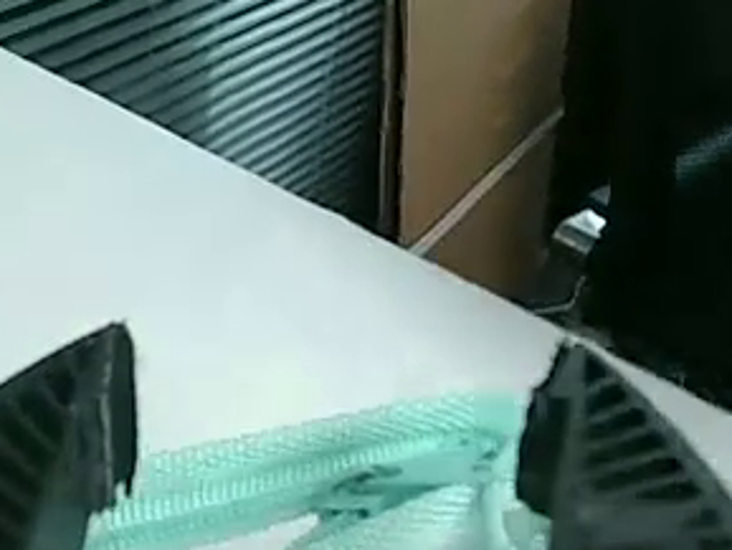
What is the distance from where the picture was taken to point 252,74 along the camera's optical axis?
1064mm

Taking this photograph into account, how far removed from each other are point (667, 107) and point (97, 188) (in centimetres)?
29.1

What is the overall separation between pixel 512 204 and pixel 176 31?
0.605m

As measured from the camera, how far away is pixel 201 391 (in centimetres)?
47.8

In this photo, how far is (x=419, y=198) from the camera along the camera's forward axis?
4.012ft

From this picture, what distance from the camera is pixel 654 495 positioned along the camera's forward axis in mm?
107

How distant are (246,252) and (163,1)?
446mm

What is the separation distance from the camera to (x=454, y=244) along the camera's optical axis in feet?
4.399

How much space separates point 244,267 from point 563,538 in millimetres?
451

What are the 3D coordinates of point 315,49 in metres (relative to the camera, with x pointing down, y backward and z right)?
(-0.224, -1.126, -0.049)

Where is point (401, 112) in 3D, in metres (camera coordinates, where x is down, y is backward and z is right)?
(-0.160, -1.131, 0.036)

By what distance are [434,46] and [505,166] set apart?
0.278 metres

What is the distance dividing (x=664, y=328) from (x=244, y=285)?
278 millimetres

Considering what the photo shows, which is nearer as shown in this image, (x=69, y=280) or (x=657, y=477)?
(x=657, y=477)

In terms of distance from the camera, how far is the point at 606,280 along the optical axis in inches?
28.10

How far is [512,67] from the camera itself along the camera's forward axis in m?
1.304

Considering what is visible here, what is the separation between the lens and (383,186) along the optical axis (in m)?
1.190

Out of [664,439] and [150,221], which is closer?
[664,439]

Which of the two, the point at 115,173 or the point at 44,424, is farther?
the point at 115,173

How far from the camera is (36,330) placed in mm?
489

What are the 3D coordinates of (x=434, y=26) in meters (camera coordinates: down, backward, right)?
(-0.242, -1.115, 0.067)
